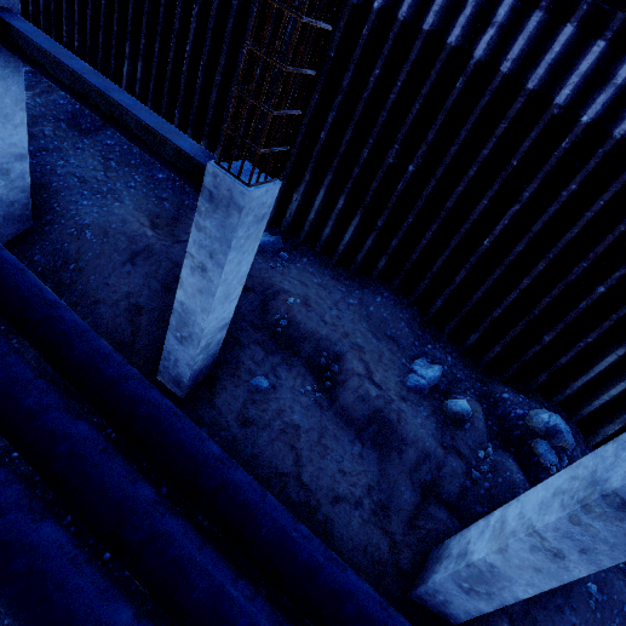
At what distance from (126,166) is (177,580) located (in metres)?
9.14

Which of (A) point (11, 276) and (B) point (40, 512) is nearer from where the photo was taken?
(B) point (40, 512)

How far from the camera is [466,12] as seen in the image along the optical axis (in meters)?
5.89

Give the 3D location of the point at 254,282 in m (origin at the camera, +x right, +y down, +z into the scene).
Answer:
(-1.19, -0.64, 8.03)

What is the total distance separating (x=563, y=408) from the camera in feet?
26.1

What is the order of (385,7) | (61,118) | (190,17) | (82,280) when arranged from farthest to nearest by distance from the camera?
(61,118)
(190,17)
(82,280)
(385,7)

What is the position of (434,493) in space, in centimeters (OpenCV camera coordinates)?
(198, 292, 641)

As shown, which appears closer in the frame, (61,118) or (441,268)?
(441,268)

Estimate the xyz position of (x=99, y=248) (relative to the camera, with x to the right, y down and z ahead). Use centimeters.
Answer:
(-426, -131, 785)

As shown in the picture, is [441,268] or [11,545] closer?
[11,545]

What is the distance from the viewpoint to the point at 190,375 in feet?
20.3

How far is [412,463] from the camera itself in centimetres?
647

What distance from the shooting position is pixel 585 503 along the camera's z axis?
3595 mm

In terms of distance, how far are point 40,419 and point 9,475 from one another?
23.2 inches

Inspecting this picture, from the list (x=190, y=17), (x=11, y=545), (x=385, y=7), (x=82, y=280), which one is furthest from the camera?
(x=190, y=17)

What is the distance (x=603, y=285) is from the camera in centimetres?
653

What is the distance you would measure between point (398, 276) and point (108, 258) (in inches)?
237

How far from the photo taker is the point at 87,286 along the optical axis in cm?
757

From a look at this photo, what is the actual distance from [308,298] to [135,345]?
3.33 meters

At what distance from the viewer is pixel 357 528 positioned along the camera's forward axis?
19.5 feet

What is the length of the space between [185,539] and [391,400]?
3.84 m

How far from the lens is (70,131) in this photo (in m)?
10.00

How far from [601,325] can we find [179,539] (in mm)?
7371
